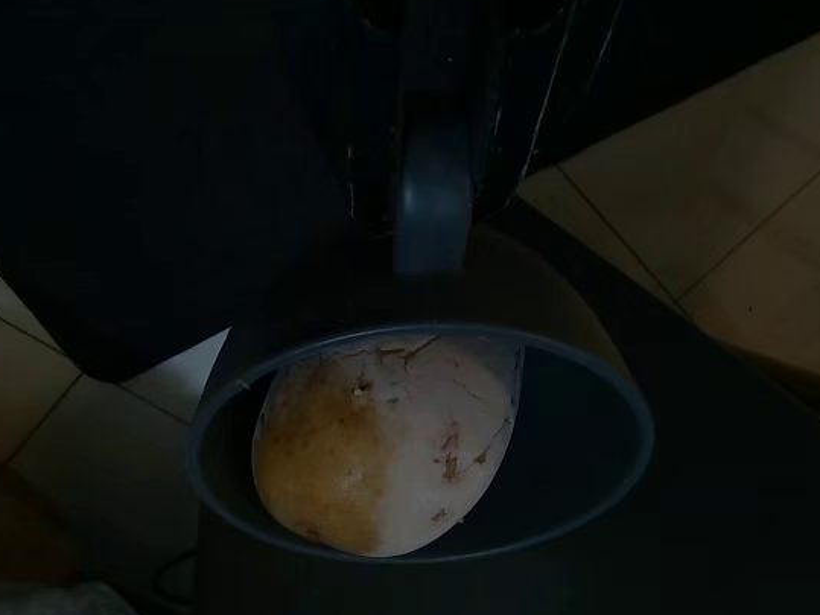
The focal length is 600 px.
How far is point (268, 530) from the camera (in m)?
0.14
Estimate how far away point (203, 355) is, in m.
0.75
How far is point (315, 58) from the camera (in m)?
0.07
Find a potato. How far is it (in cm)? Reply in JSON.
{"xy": [384, 434], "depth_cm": 11.1}
